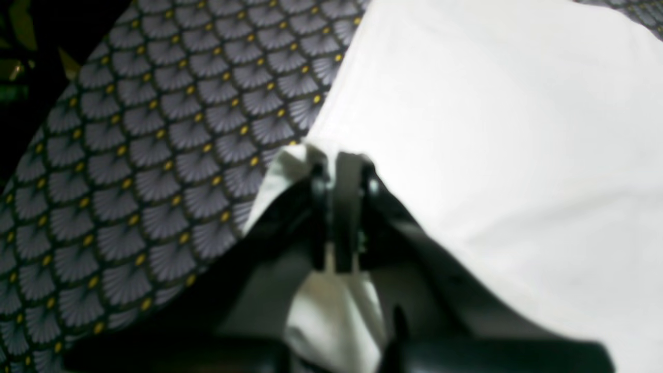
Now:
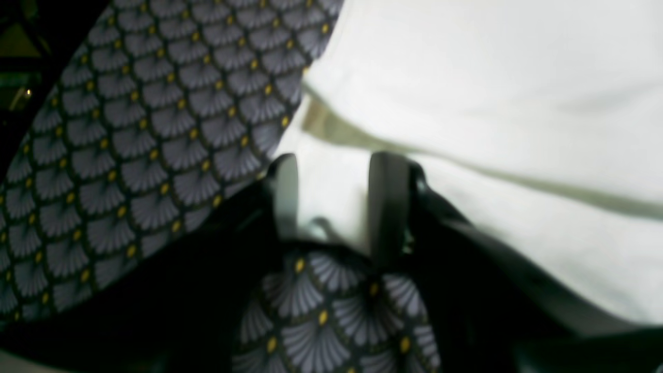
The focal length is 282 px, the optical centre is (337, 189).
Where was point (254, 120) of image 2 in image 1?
[236, 194]
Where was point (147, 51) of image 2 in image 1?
[136, 104]
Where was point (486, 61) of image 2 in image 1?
[462, 158]
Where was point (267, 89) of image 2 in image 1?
[253, 160]
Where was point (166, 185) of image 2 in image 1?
[143, 253]
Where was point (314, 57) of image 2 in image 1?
[301, 133]
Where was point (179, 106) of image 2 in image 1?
[164, 168]
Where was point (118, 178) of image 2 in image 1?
[95, 240]
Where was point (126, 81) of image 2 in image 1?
[112, 134]
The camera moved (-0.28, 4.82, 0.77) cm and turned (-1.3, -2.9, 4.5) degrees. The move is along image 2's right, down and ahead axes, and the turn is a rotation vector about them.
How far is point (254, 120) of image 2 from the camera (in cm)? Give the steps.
Same point in image 1: (236, 194)
Lens distortion: small
With the camera's turn undone = (236, 194) rotated by (1.3, 2.9, -4.5) degrees = (252, 195)
Disparity in y = 195 - 120 = 75 px
Pixels from centre = 195 - 189 = 6 px
Depth = (focal length * move down - pixels from centre * move ahead) / disparity = (282 * 4.82 - 6 * 0.77) / 75 = (1359.24 - 4.62) / 75 = 1354.62 / 75 = 18.1 cm
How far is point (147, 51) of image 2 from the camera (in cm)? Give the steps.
Same point in image 1: (136, 104)
Lens distortion: small
With the camera's turn undone = (136, 104) rotated by (1.3, 2.9, -4.5) degrees = (150, 115)
Disparity in y = 115 - 51 = 64 px
Pixels from centre = 115 - 189 = -74 px
Depth = (focal length * move down - pixels from centre * move ahead) / disparity = (282 * 4.82 - (-74) * 0.77) / 64 = (1359.24 - (-56.98)) / 64 = 1416.22 / 64 = 22.1 cm
